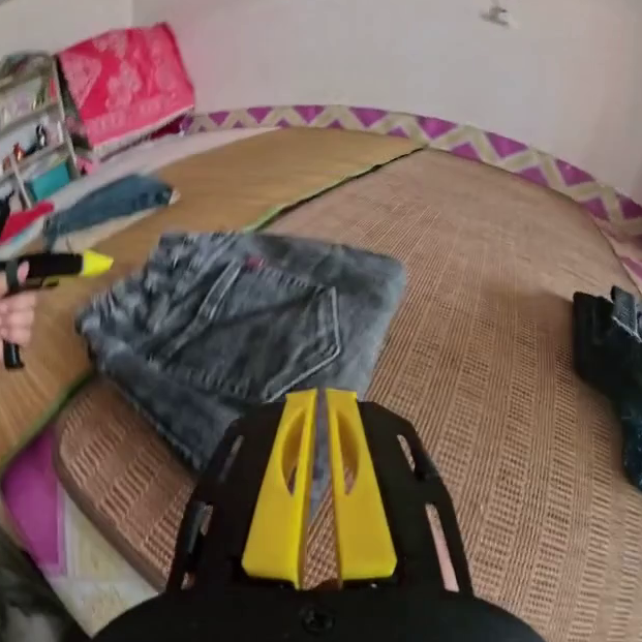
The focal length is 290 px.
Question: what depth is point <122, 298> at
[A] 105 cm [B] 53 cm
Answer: B

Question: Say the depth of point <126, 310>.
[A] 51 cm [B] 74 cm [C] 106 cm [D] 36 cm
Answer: A

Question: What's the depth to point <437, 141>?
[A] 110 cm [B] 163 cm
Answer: B

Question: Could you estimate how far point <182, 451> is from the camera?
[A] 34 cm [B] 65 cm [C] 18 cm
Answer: A

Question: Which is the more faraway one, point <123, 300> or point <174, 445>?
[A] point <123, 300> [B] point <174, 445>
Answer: A

